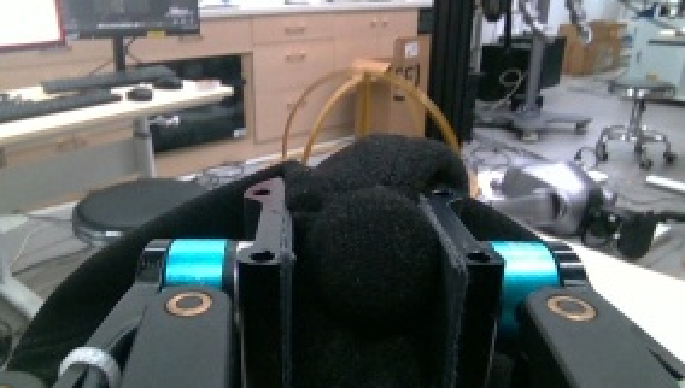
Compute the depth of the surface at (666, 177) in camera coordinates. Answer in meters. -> 2.86
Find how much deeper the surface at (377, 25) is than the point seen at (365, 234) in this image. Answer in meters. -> 3.24
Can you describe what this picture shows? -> A black two-jaw gripper with blue-green parts is around a dark, fuzzy, fabric-like item, in a lab or workshop with desks, drawers, stools and equipment.
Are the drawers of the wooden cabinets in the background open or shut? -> The drawers are shut.
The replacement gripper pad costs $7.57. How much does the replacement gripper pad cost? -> The replacement gripper pad costs $7.57.
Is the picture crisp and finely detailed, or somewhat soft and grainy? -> The picture is somewhat soft and grainy.
